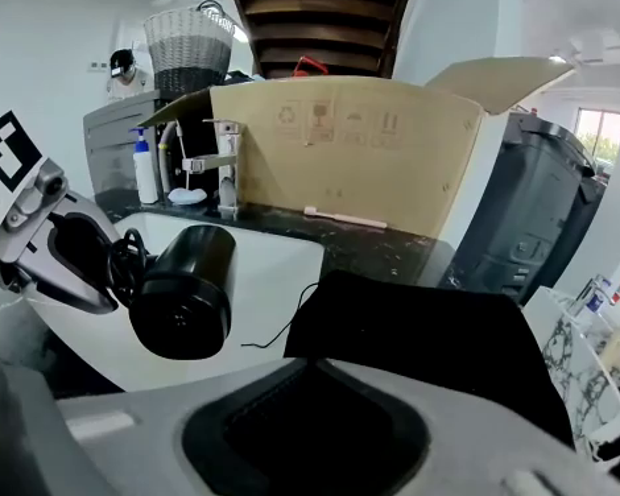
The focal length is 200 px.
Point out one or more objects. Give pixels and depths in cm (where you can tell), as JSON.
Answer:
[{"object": "dryer", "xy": [184, 296], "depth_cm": 10.0}, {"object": "bag", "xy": [425, 335]}, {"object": "grey bin", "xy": [542, 223]}]

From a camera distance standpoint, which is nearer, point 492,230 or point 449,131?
point 449,131

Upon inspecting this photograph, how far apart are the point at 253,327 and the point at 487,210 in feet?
2.913

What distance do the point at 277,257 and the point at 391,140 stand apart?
29.4 cm

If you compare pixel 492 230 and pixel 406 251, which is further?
pixel 492 230

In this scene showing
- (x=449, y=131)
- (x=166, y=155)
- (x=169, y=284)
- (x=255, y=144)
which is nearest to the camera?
(x=169, y=284)

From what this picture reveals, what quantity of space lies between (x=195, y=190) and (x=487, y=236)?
100.1 centimetres

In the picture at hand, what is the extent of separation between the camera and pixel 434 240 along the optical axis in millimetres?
405

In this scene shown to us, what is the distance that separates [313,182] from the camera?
1.288ft

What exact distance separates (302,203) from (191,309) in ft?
1.154

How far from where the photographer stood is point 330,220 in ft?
1.339

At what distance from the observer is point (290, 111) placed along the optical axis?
32.0 cm

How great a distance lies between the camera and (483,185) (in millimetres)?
505

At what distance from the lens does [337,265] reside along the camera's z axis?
27.2 centimetres

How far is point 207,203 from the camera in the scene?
0.411 metres

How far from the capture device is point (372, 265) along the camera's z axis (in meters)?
0.283

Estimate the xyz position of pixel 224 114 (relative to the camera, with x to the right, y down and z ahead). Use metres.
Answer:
(-0.170, -0.270, 0.345)

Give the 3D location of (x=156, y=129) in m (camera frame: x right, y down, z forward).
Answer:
(-0.501, -0.392, 0.511)
